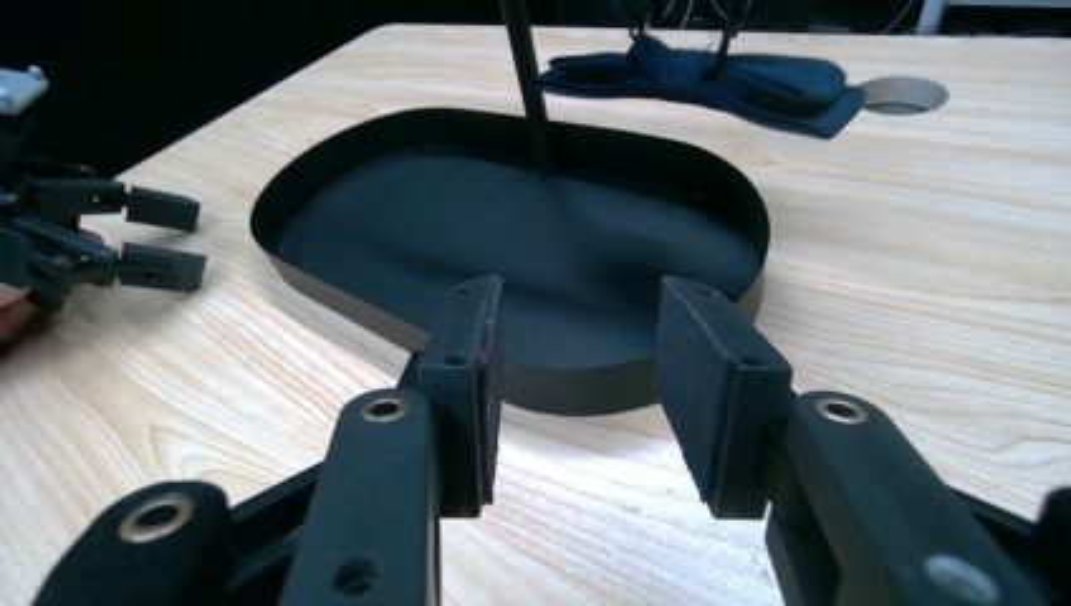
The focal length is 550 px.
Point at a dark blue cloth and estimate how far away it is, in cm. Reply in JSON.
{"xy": [789, 94], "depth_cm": 17.2}
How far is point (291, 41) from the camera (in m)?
1.07
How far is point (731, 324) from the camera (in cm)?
8.4
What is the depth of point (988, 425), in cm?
17.5
